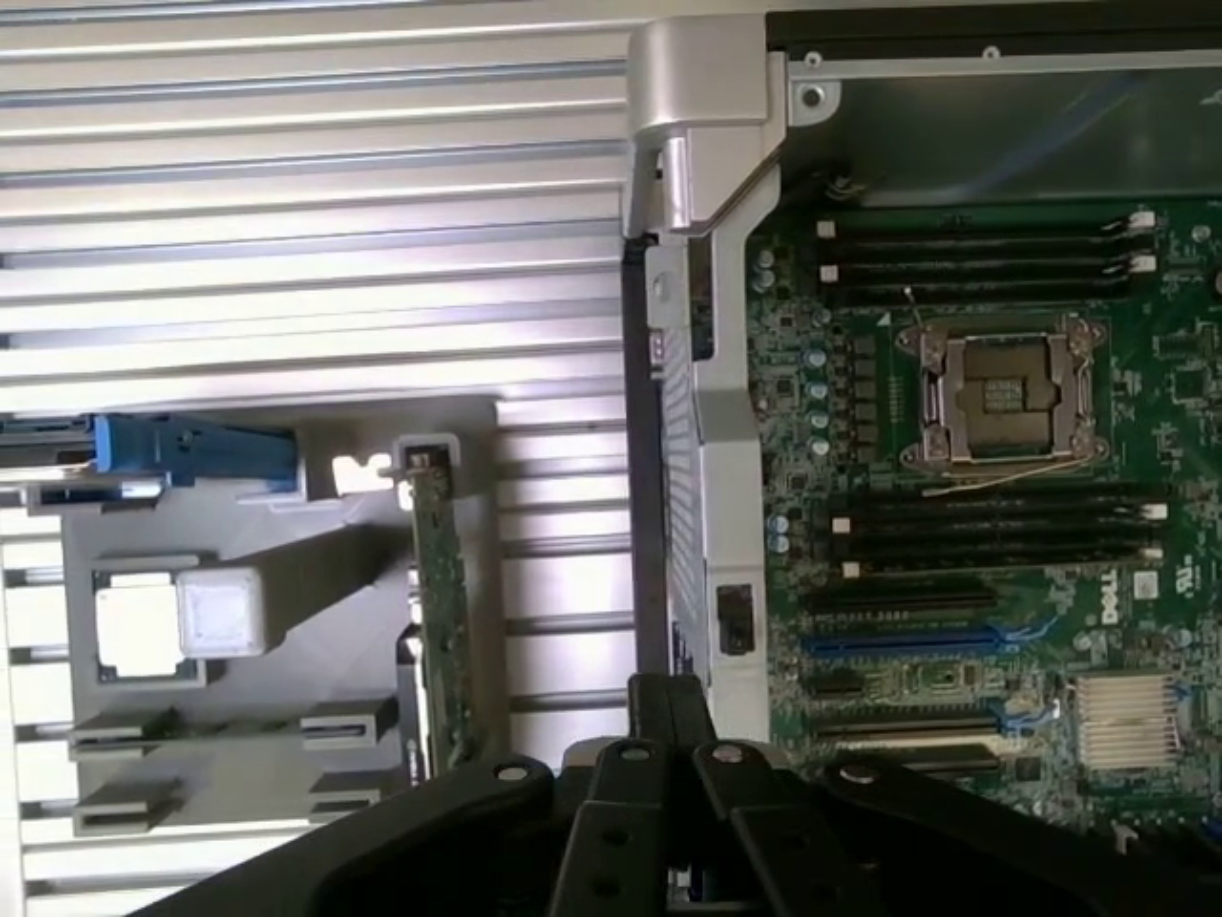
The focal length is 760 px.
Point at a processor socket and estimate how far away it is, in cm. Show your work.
Position in the image: (1007, 409)
Endpoints: (921, 399), (1090, 394)
Span in pixels = sqrt((1090 - 921)^2 + (399 - 394)^2) = 169 px
True span ≈ 8.1 cm
Distance from the camera = focal length * true span / span in pixels = 760 * 8.1 / 169 = 36.4 cm
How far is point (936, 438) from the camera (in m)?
0.353
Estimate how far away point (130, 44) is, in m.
0.374
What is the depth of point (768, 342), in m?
0.356
